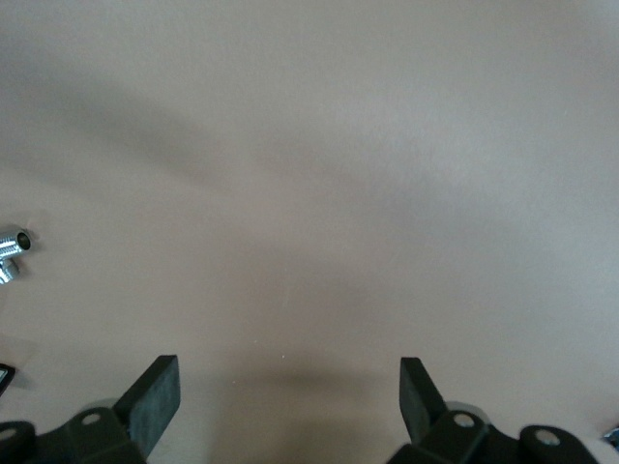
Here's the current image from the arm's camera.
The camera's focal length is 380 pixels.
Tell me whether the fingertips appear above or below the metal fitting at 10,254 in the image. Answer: In the image, the fingertips are below the metal fitting at 10,254.
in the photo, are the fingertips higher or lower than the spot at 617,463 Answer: In the photo, the fingertips appear higher than the spot at 617,463.
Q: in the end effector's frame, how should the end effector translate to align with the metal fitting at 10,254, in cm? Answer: 22.1 cm to the left and 3.7 cm up to line up with the metal fitting at 10,254.
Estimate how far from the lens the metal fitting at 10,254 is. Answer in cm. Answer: I'd estimate 28.4 cm.
